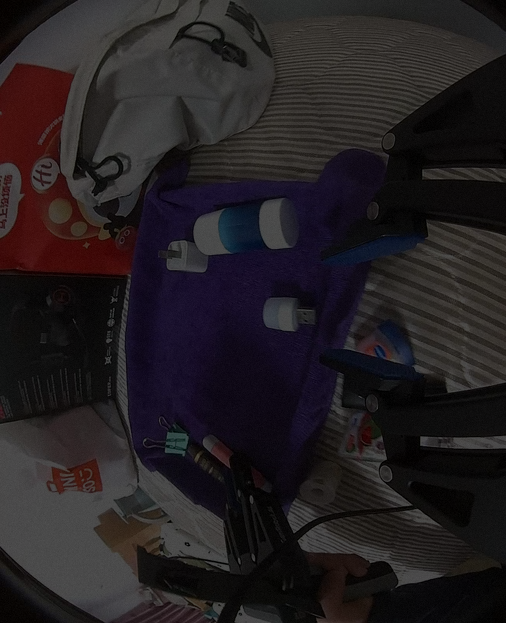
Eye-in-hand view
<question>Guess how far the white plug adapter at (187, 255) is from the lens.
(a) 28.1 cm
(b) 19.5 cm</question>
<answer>b</answer>
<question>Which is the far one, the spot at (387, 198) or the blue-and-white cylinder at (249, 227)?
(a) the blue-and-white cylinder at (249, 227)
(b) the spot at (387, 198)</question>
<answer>a</answer>
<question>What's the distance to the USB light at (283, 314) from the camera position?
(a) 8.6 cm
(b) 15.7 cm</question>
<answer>b</answer>
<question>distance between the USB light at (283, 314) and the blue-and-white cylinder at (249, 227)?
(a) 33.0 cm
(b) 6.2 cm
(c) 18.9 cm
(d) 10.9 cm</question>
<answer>b</answer>
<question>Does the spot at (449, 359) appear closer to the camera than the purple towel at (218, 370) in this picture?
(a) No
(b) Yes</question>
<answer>b</answer>
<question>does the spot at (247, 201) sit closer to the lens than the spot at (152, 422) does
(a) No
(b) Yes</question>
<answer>b</answer>
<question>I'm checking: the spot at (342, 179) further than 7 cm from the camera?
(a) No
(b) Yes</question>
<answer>b</answer>
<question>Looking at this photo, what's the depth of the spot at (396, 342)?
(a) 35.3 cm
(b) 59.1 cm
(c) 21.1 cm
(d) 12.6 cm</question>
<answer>d</answer>
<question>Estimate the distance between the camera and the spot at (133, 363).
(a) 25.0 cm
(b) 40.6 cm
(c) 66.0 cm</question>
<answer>a</answer>
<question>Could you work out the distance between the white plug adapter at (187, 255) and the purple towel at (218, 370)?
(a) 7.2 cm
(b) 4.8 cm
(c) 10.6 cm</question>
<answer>c</answer>
